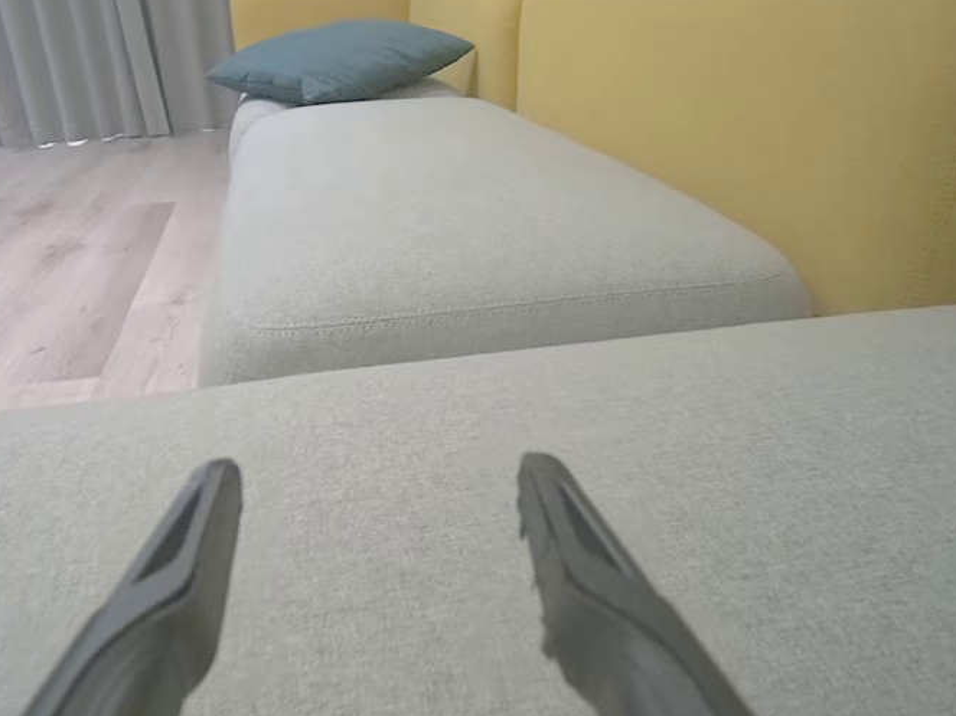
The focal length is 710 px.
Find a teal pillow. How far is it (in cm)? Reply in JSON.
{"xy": [353, 59], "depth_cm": 155.6}
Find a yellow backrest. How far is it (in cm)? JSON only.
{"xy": [930, 59], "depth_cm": 54.2}
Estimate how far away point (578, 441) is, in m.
0.333
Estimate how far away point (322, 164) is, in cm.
94.5
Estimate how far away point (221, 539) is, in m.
0.091
